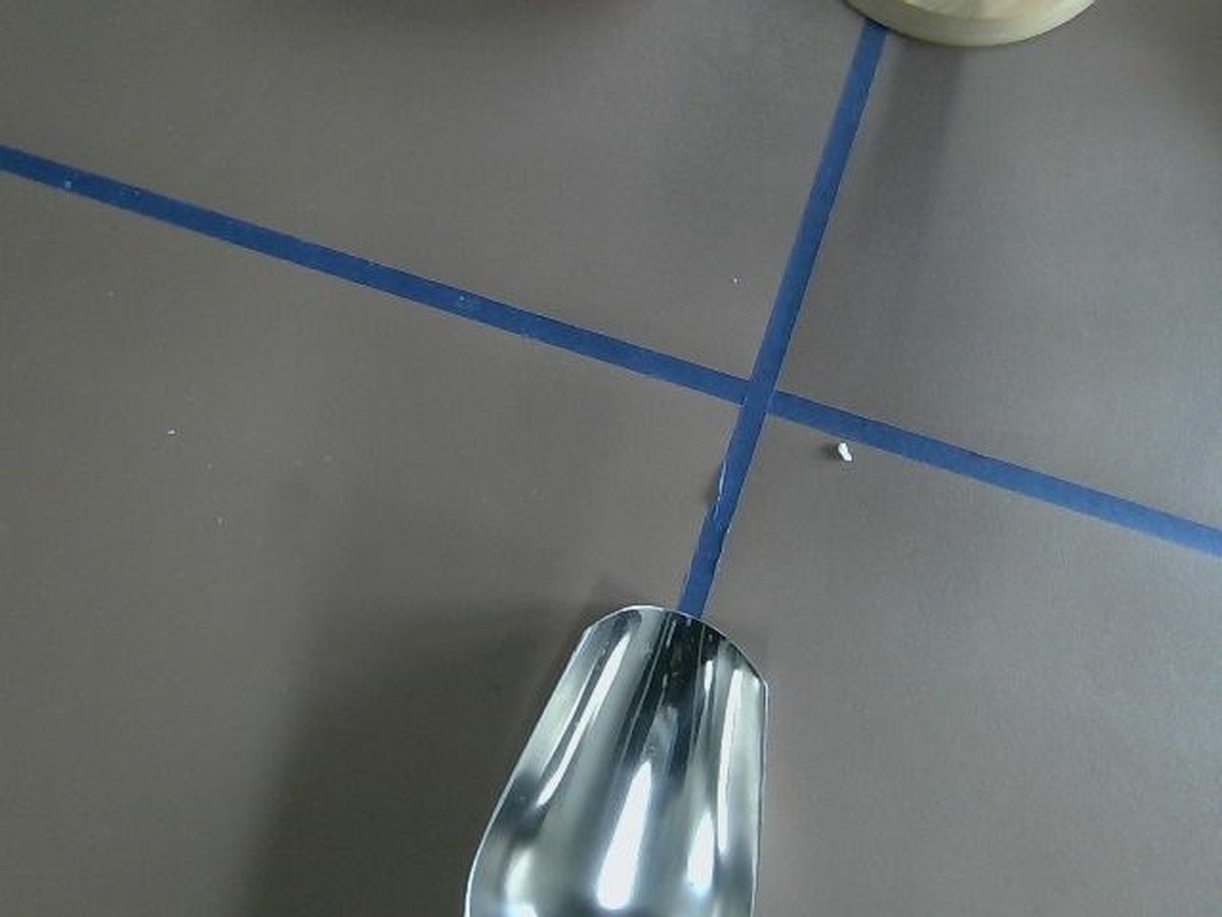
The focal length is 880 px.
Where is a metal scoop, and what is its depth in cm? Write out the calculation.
Pixel: (625, 816)
Edge pixels: (520, 762), (762, 762)
Apparent size = 762 - 520 = 242 px
True size ~ 9.0 cm
Depth = focal length * true size / apparent size = 880 * 9.0 / 242 = 32.7 cm
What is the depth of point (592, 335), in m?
0.347
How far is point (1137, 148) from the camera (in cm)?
35.0
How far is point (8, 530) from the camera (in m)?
0.344
